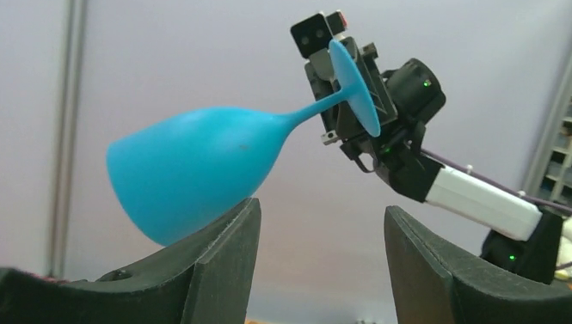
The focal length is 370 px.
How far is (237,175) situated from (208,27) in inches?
24.07

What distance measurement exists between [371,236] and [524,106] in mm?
450

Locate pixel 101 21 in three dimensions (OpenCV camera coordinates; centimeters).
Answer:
(-36.9, -28.3, 77.9)

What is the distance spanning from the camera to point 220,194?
0.791 ft

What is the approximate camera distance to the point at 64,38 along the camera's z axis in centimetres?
76.9

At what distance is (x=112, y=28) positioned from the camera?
78.2cm

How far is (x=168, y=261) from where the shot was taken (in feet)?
0.287

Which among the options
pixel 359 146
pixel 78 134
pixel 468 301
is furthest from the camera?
pixel 78 134

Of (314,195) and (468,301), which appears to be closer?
(468,301)

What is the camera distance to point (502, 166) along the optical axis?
2.626 feet

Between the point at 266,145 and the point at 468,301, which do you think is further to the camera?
the point at 266,145

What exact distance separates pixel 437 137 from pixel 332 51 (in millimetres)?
627

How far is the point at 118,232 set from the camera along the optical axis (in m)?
0.890

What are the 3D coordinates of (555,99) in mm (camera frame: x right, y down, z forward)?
(584, -137, 747)

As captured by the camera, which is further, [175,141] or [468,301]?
[175,141]

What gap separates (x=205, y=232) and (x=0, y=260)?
909 millimetres

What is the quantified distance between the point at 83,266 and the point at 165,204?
2.690 ft

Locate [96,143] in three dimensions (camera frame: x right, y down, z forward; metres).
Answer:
(-0.407, -0.041, 0.842)

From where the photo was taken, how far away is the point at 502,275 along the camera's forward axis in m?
0.074

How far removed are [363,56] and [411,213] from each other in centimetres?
54.0

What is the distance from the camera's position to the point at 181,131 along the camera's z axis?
0.238 meters

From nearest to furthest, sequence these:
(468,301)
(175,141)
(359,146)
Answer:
(468,301)
(175,141)
(359,146)

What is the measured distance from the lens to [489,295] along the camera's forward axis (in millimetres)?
54
